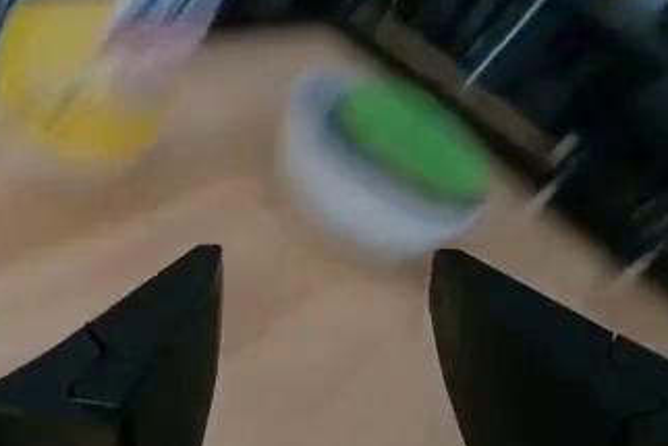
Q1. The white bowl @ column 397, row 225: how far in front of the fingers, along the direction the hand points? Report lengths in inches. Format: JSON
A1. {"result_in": 10.9}

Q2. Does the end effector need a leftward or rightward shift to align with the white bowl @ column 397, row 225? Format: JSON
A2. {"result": "right"}

